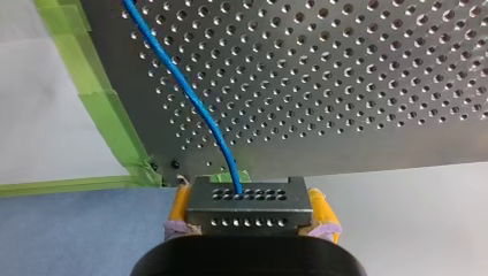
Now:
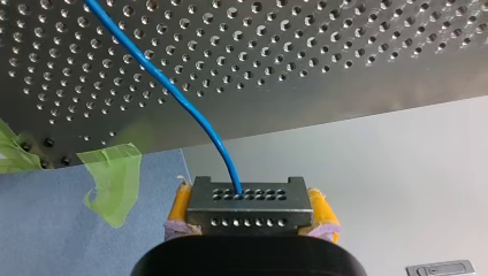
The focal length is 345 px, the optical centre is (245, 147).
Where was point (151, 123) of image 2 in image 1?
[269, 155]
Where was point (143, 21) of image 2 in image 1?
[292, 70]
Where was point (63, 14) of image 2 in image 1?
[227, 61]
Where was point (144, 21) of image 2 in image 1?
[293, 71]
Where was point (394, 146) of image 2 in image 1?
[466, 189]
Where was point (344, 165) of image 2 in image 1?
[415, 203]
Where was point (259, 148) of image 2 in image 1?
[334, 181]
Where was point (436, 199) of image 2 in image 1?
out of view
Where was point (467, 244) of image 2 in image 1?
out of view
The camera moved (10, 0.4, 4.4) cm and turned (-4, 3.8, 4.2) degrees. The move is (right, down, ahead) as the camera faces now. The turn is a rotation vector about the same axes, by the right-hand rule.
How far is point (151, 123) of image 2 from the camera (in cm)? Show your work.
In image 1: (269, 155)
Lens distortion: small
With the camera's turn undone = (269, 155) rotated by (4, -3.8, -4.2) degrees = (246, 130)
Parallax in x = 246 - 151 = 95 px
Pixels from centre = 246 - 245 = 1 px
Depth = (focal length * move right - pixels from centre * move ahead) / parallax = (345 * 10 - 1 * 4.4) / 95 = (3450 - 4.4) / 95 = 3445.6 / 95 = 36.3 cm
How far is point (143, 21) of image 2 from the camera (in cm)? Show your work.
In image 1: (292, 70)
Lens distortion: small
With the camera's turn undone = (292, 70) rotated by (4, -3.8, -4.2) degrees = (263, 42)
Parallax in x = 263 - 143 = 120 px
Pixels from centre = 263 - 245 = 18 px
Depth = (focal length * move right - pixels from centre * move ahead) / parallax = (345 * 10 - 18 * 4.4) / 120 = (3450 - 79.2) / 120 = 3370.8 / 120 = 28.1 cm
